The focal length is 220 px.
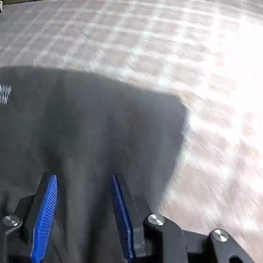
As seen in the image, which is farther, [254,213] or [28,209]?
[254,213]

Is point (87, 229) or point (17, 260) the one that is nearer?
point (17, 260)

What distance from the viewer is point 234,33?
1.057 ft

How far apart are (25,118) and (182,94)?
0.198 metres

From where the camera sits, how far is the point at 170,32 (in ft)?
1.110

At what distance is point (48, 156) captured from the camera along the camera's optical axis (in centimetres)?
21.4

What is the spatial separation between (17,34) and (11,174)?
35.2 cm

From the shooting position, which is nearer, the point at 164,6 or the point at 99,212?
the point at 99,212

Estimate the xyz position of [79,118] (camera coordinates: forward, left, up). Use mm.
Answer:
(226, 54, 14)

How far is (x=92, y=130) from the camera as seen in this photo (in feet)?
0.719

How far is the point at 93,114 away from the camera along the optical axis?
0.226 meters

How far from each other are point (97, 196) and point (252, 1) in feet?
1.562

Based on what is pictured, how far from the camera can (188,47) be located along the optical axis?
317mm

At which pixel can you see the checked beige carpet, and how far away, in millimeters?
(206, 70), 292 millimeters

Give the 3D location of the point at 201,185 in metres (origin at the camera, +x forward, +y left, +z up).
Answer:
(0.222, -0.076, -0.056)

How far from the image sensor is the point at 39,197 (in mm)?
86

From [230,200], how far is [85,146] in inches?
6.42

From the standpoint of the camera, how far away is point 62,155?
0.693ft
